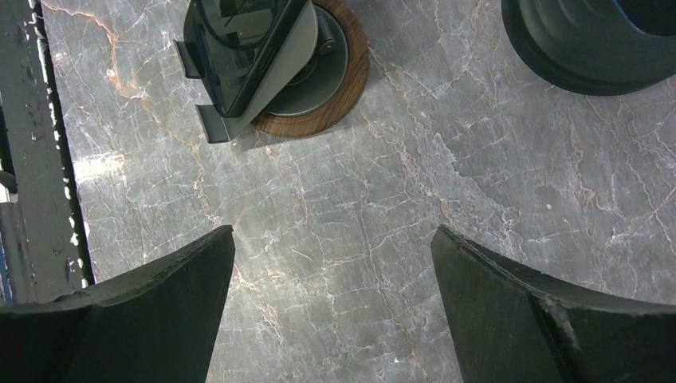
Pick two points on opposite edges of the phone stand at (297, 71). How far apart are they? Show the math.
Real span ≈ 10.9 cm
Edge pixels: (184, 71), (367, 71)
Span in pixels = 367 − 184 = 183 px
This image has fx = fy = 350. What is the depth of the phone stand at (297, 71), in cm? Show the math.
Distance = focal length × real span / span in pixels = 350 × 10.9 / 183 = 20.8 cm
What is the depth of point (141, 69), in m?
0.233
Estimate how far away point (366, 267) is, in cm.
21.3
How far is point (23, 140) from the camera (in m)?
0.245
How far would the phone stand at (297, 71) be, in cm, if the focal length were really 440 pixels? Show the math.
Distance = focal length × real span / span in pixels = 440 × 10.9 / 183 = 26.2 cm
